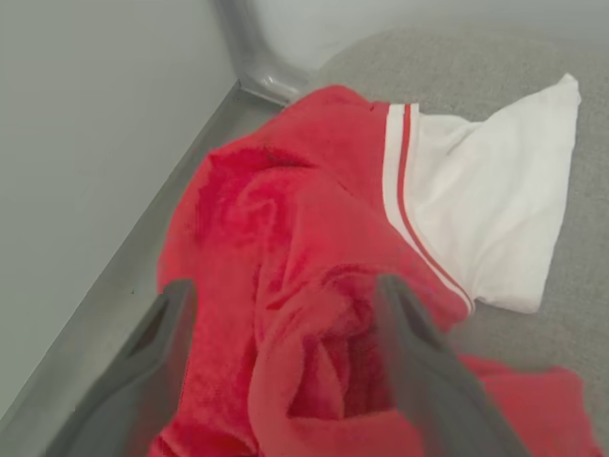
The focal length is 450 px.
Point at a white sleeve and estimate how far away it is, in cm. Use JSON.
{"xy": [493, 190], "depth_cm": 23.0}
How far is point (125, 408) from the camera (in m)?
0.072
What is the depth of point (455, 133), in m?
0.246
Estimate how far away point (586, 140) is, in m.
0.248
